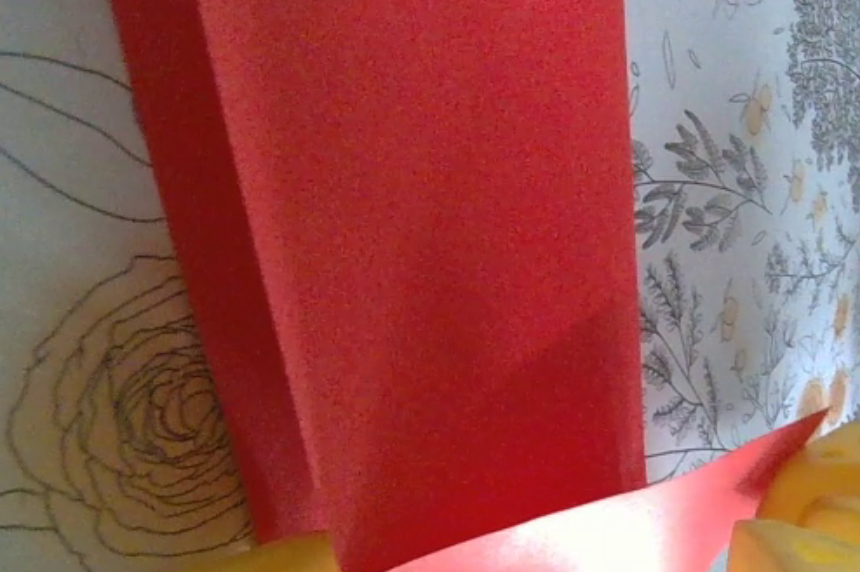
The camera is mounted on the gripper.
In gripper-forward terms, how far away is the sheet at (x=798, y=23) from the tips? 0.180 m
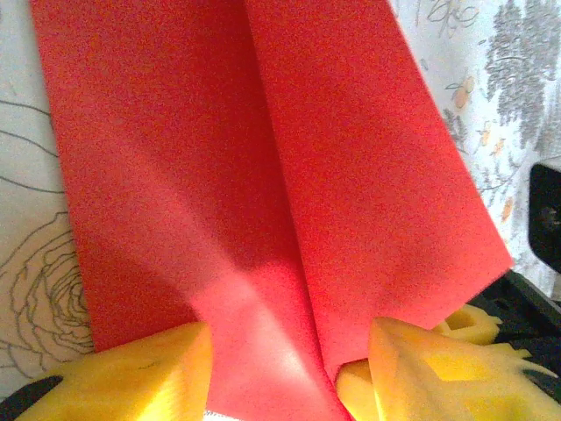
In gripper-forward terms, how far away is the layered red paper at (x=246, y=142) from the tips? 0.018 m
